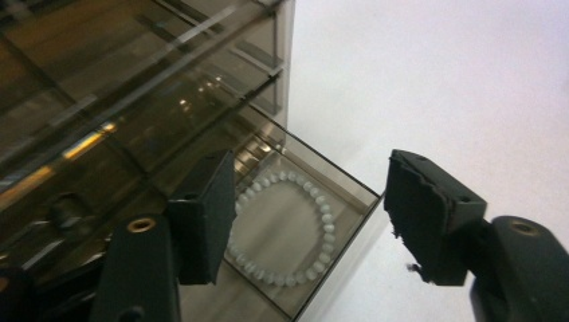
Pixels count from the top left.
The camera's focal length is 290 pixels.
Check which of the surface at (446, 271) and the surface at (515, 35) is farther from the camera.
the surface at (515, 35)
Depth estimate for the surface at (450, 171), please.
7.6 in
Which of the surface at (133, 207) and the surface at (299, 15) is at the front, depth-wise?
the surface at (133, 207)
How far does the camera sit from the surface at (428, 57)?
9.8 in
I'm checking: the surface at (98, 108) further than 1 in from the camera? True or false?
true
